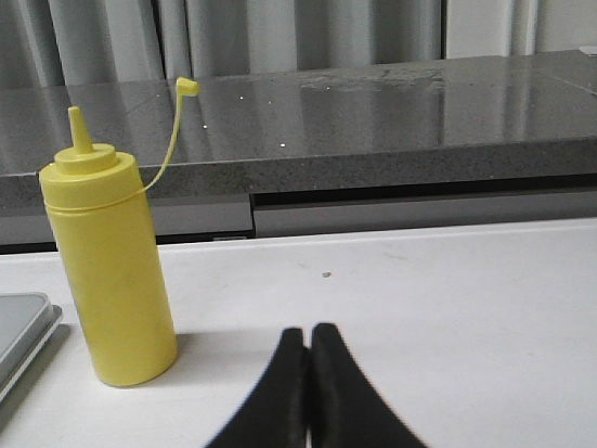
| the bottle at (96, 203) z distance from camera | 0.337 m |
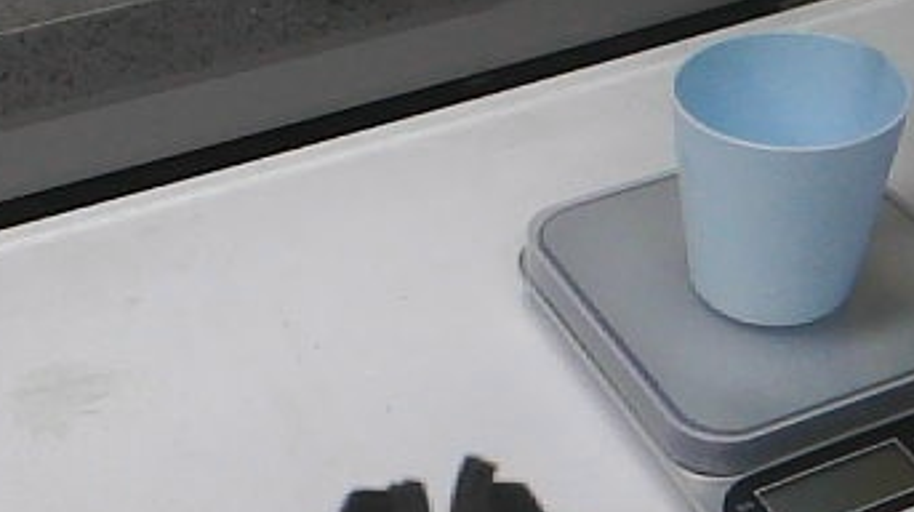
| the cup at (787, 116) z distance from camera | 0.461 m |
